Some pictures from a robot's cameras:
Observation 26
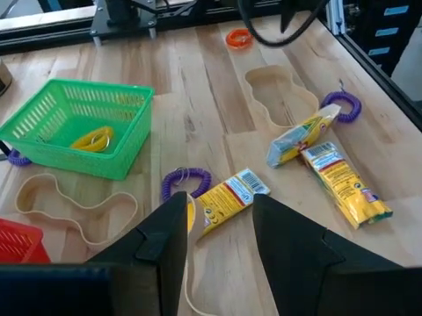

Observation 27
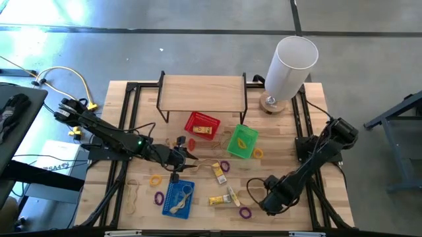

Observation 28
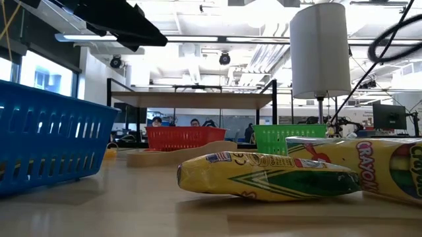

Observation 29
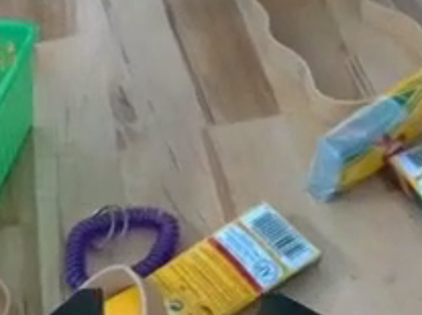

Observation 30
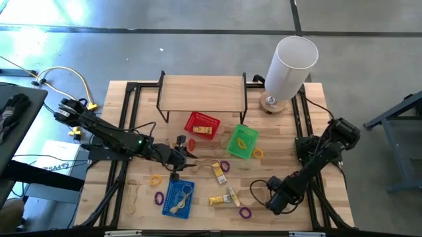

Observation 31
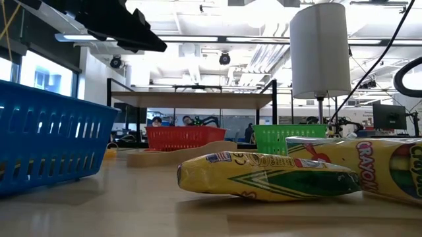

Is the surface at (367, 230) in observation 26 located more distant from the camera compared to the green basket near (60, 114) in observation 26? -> No.
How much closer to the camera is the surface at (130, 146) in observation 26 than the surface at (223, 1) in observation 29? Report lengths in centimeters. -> 12.5cm.
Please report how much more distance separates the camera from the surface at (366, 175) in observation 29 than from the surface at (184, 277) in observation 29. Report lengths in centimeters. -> About 4.2cm.
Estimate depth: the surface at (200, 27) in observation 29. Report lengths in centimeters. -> About 41.6cm.
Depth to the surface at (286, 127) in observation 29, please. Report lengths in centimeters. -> About 35.4cm.
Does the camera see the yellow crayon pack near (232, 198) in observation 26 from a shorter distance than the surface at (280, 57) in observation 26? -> Yes.
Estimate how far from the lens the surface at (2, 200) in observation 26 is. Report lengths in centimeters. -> About 30.9cm.
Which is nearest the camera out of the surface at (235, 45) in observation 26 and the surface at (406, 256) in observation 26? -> The surface at (406, 256) in observation 26.
